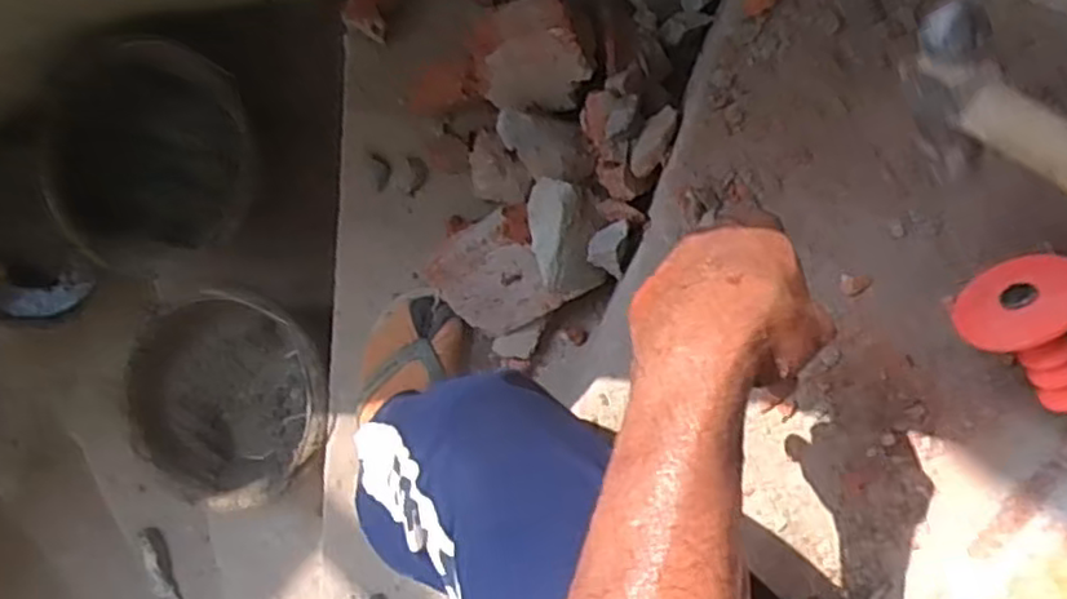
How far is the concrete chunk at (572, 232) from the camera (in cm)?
75.5
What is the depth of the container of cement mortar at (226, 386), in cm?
96.6
